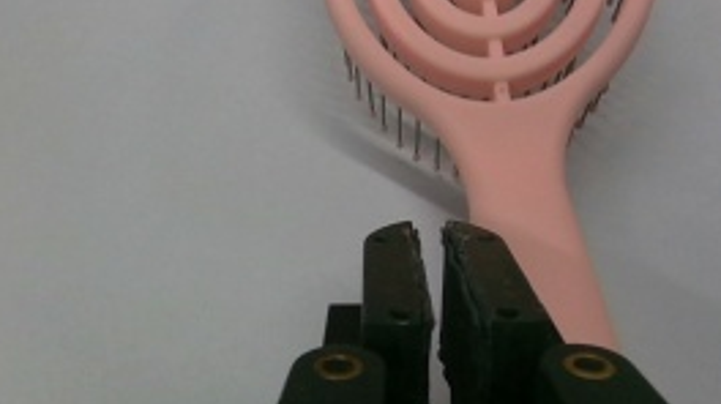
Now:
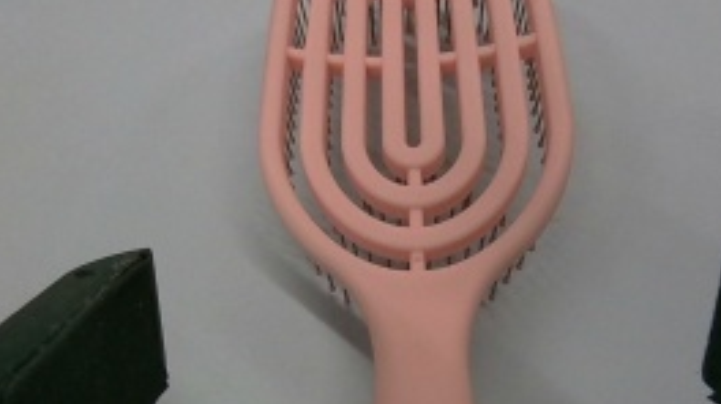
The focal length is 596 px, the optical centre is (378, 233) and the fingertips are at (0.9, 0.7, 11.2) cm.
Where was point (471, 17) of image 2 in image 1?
out of view
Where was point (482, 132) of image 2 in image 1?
out of view
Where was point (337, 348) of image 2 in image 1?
[413, 204]
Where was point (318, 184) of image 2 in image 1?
[392, 20]
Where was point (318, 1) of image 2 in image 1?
out of view
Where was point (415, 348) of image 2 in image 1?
[510, 173]
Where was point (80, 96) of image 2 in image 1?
[113, 5]
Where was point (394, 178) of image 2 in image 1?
[468, 10]
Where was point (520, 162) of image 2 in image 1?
out of view
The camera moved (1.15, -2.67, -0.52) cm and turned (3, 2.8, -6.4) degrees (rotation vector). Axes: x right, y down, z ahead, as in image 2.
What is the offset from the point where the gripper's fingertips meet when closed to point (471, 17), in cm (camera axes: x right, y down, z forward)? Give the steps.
Match in image 1: out of view, so can't triangulate
Estimated depth ≈ 15.1 cm
Right of the camera = (x − centre x) × depth ÷ focal length = (471 − 378) × 15.1 ÷ 596 = 2.4 cm
Down from the camera = (y − centre y) × depth ÷ focal length = (17 − 233) × 15.1 ÷ 596 = -5.5 cm
From the fingertips = (right, down, depth) − fingertips = (2.4, -5.5, 15.1) − (0.9, 0.7, 11.2) = (1.5, -6.2, 3.9) cm
Between the fingers? no
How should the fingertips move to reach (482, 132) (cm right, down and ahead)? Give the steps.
Match in image 1: out of view, so can't triangulate
Estimated depth ≈ 12.8 cm
Right of the camera = (x − centre x) × depth ÷ focal length = (482 − 378) × 12.8 ÷ 596 = 2.2 cm
Down from the camera = (y − centre y) × depth ÷ focal length = (132 − 233) × 12.8 ÷ 596 = -2.2 cm
From the fingertips = (right, down, depth) − fingertips = (2.2, -2.2, 12.8) − (0.9, 0.7, 11.2) = (1.3, -2.9, 1.6) cm
Between the fingers? no
